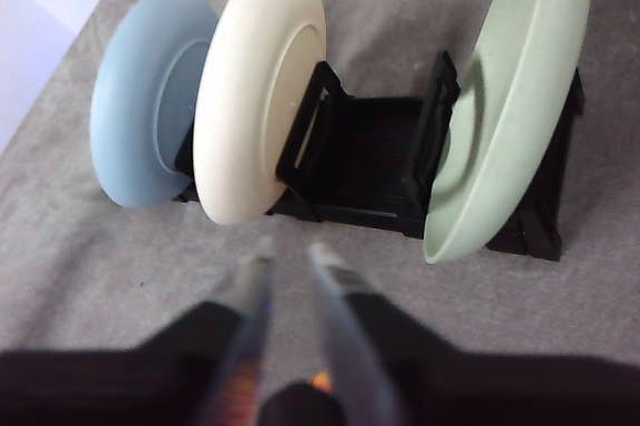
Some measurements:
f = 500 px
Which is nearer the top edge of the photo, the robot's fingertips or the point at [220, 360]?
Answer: the robot's fingertips
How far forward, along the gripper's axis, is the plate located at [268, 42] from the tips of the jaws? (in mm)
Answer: 186
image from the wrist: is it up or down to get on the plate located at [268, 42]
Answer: up
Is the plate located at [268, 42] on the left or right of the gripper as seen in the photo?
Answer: left
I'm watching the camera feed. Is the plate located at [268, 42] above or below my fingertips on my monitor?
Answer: above
